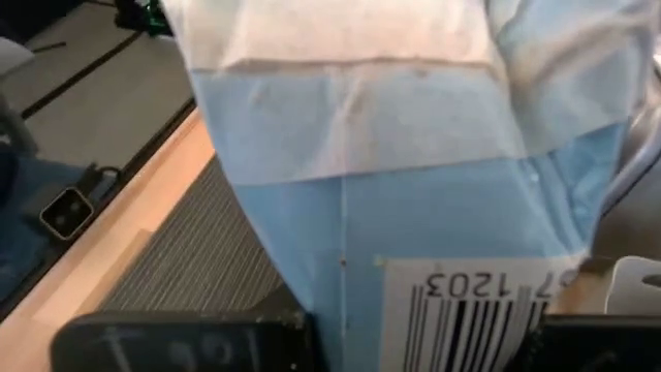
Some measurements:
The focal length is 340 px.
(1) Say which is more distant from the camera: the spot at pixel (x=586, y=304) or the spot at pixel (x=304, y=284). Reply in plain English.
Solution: The spot at pixel (x=586, y=304) lies farther out.
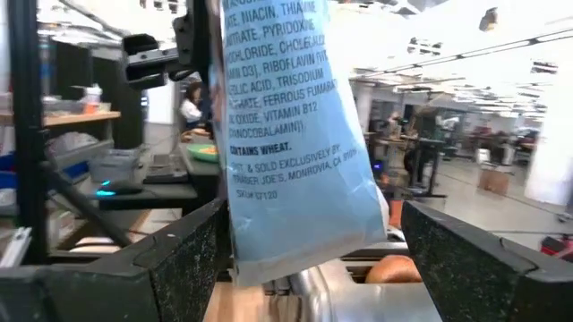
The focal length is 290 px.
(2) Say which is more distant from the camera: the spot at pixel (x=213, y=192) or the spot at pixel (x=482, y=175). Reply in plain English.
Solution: The spot at pixel (x=482, y=175) lies farther out.
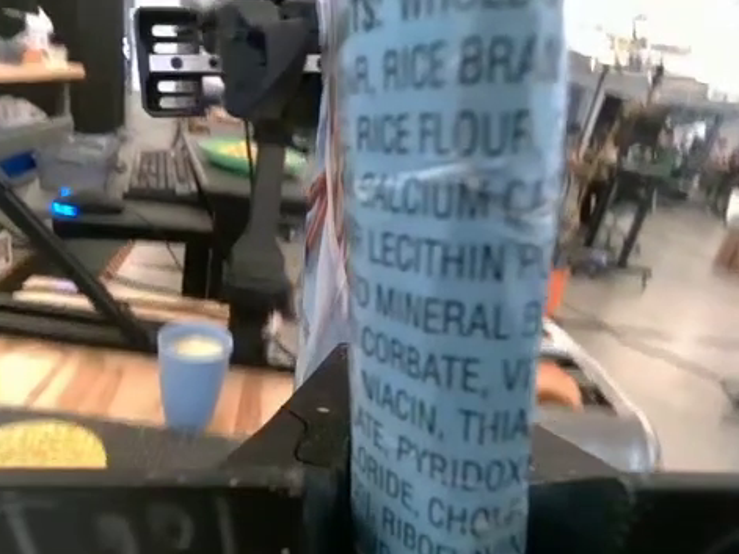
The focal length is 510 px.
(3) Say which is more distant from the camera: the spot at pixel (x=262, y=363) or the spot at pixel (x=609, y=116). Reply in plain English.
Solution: The spot at pixel (x=609, y=116) lies farther out.
